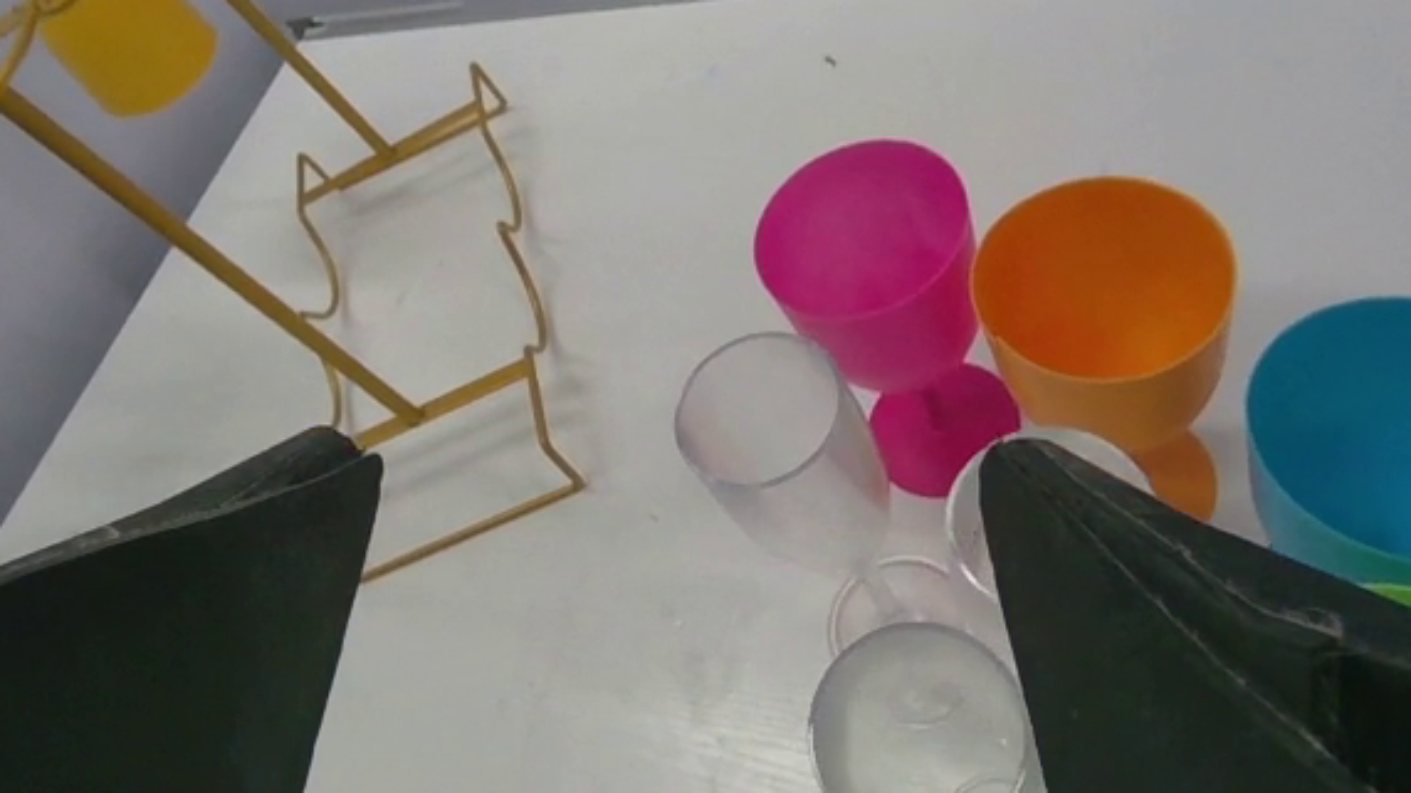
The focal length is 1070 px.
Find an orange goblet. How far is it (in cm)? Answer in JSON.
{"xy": [1103, 282], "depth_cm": 39.9}
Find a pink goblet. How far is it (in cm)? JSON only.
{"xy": [863, 248], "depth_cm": 45.5}
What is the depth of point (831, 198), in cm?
43.6
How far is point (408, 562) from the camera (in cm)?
60.1
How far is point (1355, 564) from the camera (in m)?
0.288
